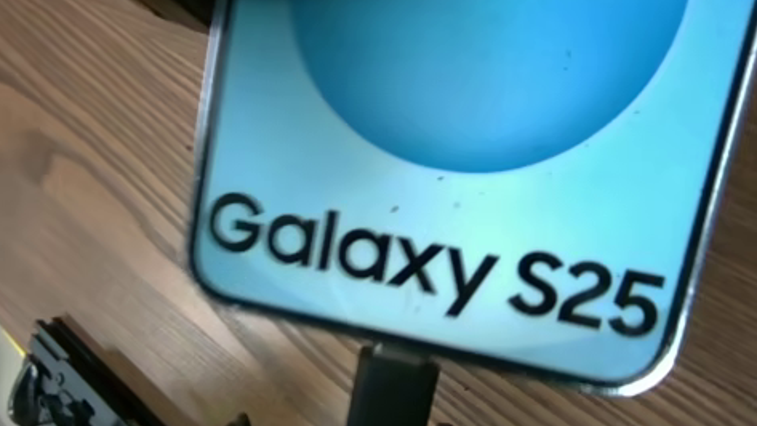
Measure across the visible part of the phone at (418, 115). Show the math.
True size ≈ 7.1 cm
Endpoints: (206, 64), (720, 189)
Size in the image = sqrt((720 - 206)^2 + (189 - 64)^2) = 529 px
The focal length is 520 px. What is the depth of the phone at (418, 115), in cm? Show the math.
Depth = focal length * true size / size in the image = 520 * 7.1 / 529 = 7.0 cm
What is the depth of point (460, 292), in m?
0.072
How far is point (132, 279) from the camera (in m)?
0.375
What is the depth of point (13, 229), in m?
0.445
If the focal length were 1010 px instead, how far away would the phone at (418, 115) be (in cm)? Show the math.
Depth = focal length * true size / size in the image = 1010 * 7.1 / 529 = 13.6 cm
